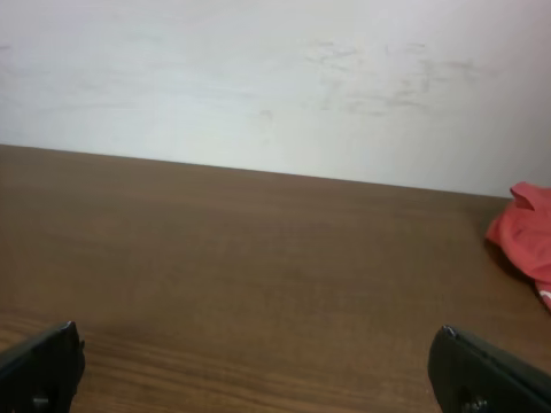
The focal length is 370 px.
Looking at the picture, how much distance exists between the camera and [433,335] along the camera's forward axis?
13.52 inches

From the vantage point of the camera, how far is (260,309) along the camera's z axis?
13.96 inches

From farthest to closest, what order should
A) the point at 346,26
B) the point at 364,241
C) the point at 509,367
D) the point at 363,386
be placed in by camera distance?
the point at 346,26 > the point at 364,241 > the point at 363,386 > the point at 509,367

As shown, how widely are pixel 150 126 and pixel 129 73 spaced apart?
0.091 metres

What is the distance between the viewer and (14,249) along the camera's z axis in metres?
0.407

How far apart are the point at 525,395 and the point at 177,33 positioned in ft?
1.996

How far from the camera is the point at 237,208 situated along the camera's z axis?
52.6cm

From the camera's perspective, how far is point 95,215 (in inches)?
19.06

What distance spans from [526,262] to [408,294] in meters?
0.147

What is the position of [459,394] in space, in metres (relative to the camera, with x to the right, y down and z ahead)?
(0.041, 0.042, 0.085)

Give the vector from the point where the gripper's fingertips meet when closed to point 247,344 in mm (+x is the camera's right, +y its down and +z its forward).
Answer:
(-19, 83, 221)

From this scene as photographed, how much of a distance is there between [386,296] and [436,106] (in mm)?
334

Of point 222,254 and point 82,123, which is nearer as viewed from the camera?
point 222,254

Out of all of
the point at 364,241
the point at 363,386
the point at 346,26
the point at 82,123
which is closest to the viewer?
the point at 363,386

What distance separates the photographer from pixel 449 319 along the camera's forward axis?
1.192 ft

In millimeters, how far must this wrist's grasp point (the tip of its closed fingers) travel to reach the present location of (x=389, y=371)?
251

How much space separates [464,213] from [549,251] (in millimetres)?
146

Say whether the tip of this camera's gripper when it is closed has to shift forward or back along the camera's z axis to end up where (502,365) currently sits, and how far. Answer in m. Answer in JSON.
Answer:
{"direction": "back", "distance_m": 0.022}

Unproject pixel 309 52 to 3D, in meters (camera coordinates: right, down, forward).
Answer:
(0.050, -0.230, 0.555)

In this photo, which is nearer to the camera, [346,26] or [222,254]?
[222,254]

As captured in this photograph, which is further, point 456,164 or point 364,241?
point 456,164

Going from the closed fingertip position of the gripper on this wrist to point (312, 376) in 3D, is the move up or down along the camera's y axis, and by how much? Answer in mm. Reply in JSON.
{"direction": "down", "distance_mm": 99}

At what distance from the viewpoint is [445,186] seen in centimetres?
62.8

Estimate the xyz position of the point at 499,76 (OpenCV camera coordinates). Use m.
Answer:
(0.321, -0.187, 0.546)

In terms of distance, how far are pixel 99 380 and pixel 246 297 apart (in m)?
0.146

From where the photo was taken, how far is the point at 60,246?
42.0 cm

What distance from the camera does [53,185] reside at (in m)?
0.549
